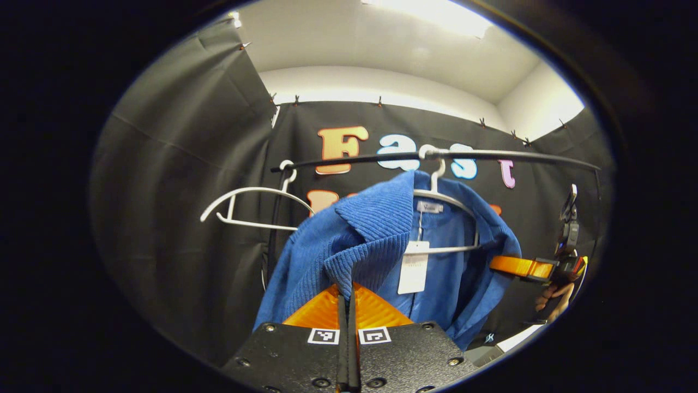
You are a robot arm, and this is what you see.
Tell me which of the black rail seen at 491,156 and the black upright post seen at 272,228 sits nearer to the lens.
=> the black rail
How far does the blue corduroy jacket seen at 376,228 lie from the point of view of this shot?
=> 0.143 meters
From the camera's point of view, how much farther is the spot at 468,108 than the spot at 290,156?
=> 0.512 meters
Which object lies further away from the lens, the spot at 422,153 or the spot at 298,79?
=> the spot at 298,79
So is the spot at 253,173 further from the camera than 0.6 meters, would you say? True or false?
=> true
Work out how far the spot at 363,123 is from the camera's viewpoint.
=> 0.914 meters
